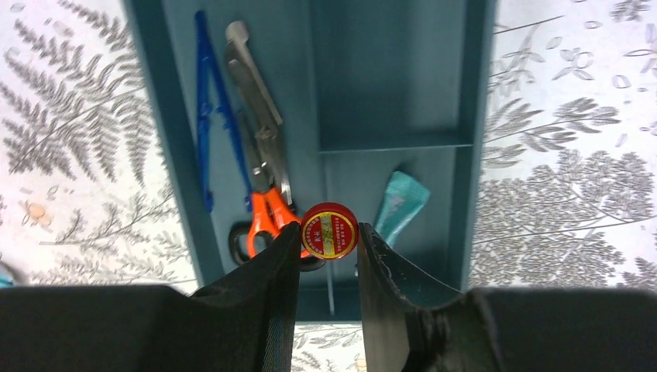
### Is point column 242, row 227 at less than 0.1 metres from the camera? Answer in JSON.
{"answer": false}

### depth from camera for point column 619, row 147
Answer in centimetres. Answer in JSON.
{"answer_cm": 18.1}

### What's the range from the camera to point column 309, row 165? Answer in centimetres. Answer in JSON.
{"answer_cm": 19.2}

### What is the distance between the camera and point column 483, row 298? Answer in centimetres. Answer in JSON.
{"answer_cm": 3.2}

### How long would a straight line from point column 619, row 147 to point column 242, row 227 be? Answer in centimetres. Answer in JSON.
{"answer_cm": 22.0}

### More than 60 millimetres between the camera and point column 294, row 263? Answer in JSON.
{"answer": true}

